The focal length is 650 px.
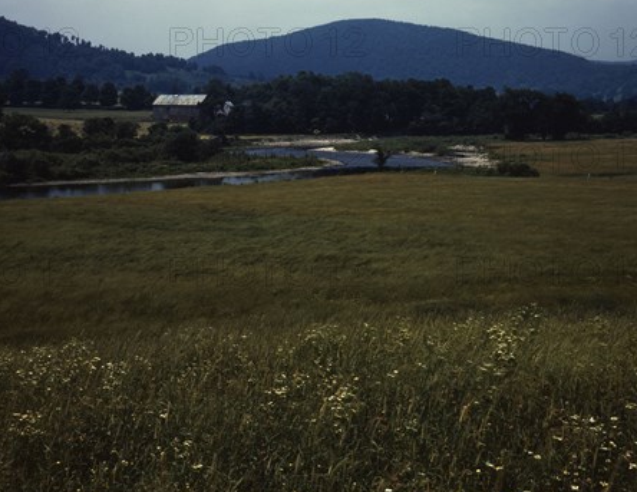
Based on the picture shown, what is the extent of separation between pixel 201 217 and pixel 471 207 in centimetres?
2697

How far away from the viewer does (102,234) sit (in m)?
54.0

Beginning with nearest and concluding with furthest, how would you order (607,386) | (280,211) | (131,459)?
(131,459), (607,386), (280,211)

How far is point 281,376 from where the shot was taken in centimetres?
1015

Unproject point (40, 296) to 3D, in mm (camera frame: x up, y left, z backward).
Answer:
(-2742, 15165, -35504)

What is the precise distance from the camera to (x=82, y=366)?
11.8 m

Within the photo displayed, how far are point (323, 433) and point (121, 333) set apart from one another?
71.0 feet

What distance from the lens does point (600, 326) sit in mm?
16340

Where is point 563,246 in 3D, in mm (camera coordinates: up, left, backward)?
(1, -16719, -44915)

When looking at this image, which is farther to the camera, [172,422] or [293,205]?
[293,205]

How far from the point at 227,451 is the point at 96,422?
205 centimetres

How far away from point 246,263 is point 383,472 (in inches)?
1444

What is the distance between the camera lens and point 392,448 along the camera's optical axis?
7678 millimetres

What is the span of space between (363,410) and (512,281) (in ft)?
96.6

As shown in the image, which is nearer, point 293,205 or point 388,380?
point 388,380

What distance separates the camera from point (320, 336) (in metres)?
13.7

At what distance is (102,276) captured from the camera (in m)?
40.0

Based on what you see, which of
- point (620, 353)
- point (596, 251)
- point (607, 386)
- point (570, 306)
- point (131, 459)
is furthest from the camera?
point (596, 251)

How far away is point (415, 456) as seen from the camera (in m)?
7.21

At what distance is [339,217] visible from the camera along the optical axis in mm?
61986

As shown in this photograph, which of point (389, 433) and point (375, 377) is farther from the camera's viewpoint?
point (375, 377)

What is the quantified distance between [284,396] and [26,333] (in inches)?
942

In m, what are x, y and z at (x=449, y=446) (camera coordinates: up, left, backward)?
(-2.31, -1.51, -7.56)
